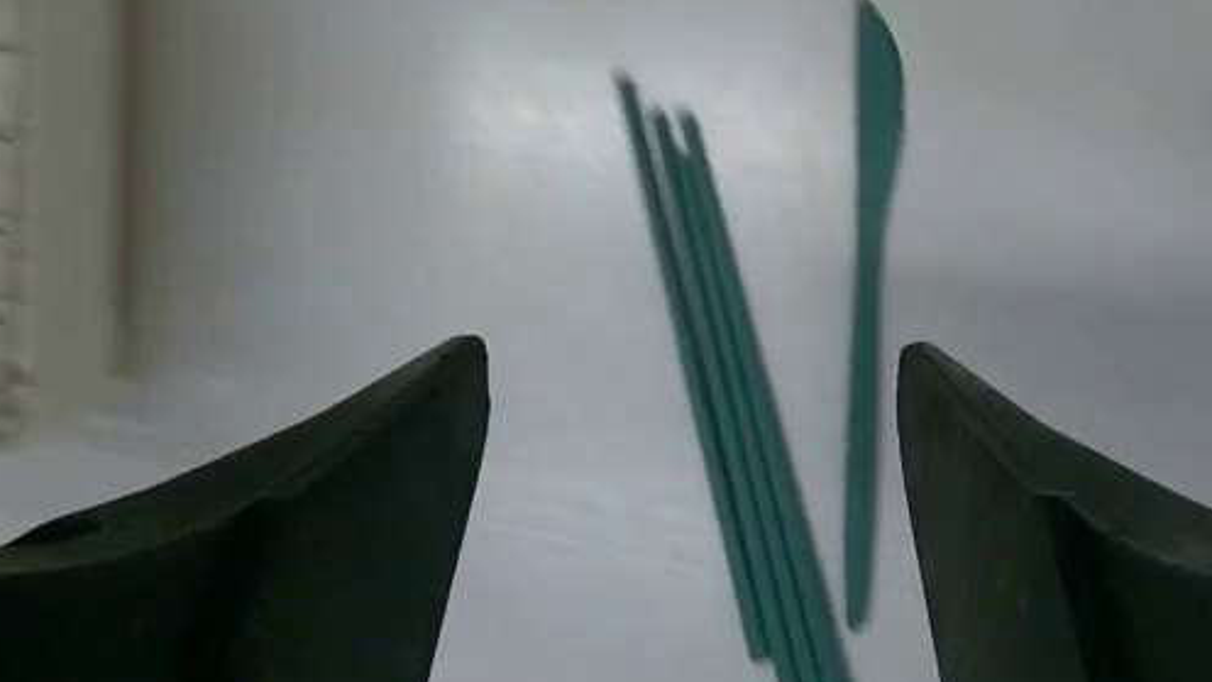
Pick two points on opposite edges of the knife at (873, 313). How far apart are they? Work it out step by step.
Physical size: about 18.2 cm
Opposite edges: (866, 622), (881, 16)
Apparent size = sqrt((881 - 866)^2 + (622 - 16)^2) = 606 px
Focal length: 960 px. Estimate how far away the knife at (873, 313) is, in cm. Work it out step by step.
Depth = focal length * physical size / apparent size = 960 * 18.2 / 606 = 28.8 cm
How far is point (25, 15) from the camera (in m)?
0.30
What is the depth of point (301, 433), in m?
0.10
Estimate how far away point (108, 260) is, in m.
0.34
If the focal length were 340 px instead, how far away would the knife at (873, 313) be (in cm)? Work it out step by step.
Depth = focal length * physical size / apparent size = 340 * 18.2 / 606 = 10.2 cm
